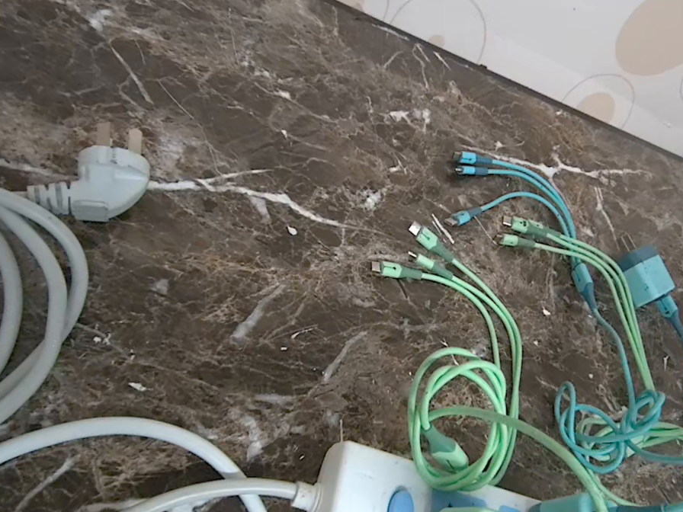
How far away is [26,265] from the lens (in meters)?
0.264

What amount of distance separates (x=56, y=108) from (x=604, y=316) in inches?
16.22

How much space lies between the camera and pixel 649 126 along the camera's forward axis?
61.1cm

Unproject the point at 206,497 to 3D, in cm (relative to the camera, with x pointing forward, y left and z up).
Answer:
(23.3, 5.7, -9.9)

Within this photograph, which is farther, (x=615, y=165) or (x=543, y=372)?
(x=615, y=165)

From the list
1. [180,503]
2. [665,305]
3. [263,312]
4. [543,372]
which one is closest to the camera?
[180,503]

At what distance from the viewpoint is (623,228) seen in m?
0.478

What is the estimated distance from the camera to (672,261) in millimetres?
487

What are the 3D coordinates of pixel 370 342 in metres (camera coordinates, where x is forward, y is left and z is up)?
(0.314, -0.020, -0.050)

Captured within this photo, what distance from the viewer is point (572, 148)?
0.504 meters

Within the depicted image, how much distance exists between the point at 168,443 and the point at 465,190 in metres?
0.275

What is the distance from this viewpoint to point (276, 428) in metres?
0.270

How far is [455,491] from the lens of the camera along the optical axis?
0.249m

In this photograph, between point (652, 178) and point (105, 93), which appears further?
point (652, 178)

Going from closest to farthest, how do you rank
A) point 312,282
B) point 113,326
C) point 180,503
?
point 180,503
point 113,326
point 312,282

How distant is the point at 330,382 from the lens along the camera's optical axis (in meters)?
0.293

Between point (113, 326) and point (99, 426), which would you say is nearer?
point (99, 426)

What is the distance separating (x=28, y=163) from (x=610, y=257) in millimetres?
443

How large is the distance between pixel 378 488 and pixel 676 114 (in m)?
0.603

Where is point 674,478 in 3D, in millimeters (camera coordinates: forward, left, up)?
(357, -257, -161)

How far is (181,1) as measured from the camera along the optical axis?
380 millimetres

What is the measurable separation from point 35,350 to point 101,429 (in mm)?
43

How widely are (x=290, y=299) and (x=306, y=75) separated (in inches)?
6.87
